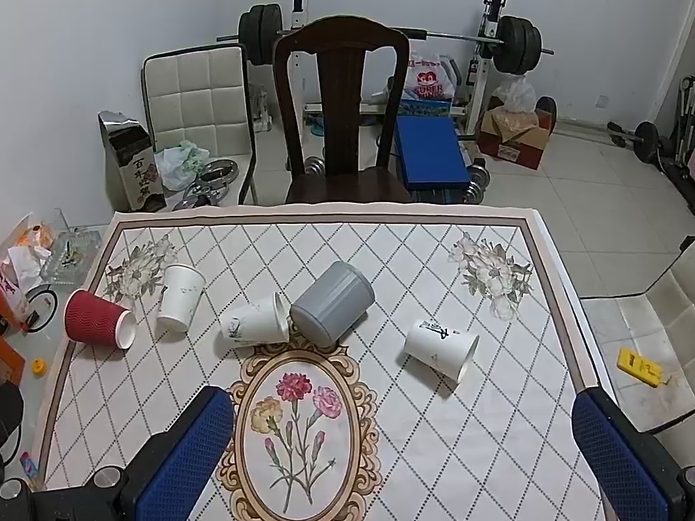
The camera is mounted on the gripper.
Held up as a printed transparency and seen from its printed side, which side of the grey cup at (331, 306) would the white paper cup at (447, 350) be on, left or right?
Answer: right
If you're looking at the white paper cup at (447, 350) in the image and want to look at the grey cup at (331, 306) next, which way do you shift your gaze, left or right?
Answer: left
